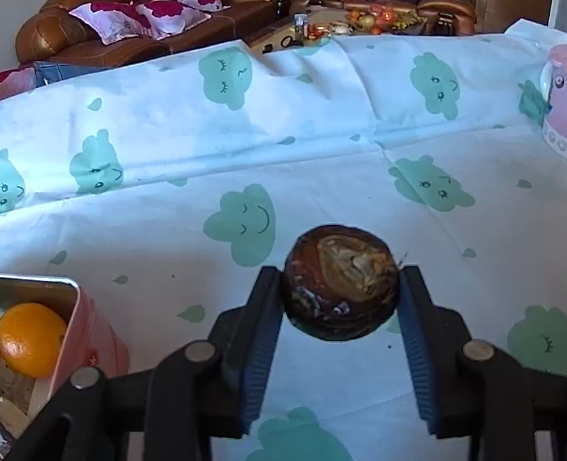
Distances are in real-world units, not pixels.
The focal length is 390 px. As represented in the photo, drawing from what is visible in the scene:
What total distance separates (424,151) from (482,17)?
4.033 meters

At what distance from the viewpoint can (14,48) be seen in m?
1.769

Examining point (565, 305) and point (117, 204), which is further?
point (117, 204)

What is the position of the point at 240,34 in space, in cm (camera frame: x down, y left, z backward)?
(-130.9, 32.9, -241.3)

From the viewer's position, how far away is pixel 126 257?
0.221 metres

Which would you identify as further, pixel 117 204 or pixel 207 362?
pixel 117 204

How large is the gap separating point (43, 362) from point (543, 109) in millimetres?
433

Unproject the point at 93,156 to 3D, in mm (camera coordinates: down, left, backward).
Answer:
(-52, 148, -272)

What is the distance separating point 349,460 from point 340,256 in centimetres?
8.5

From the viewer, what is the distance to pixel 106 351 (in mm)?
151

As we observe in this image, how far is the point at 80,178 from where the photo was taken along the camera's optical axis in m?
0.273

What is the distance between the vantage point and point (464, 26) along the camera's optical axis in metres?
2.478

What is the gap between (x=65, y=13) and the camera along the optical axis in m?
1.746

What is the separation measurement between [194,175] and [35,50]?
86.42 inches

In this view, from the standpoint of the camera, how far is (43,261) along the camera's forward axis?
0.220 meters

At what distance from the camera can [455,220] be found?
22.3cm

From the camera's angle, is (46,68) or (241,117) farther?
(46,68)

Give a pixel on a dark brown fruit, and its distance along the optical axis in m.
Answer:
[341, 289], 0.108 m

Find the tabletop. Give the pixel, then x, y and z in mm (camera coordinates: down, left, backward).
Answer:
[478,150], at (-61, -154, -278)
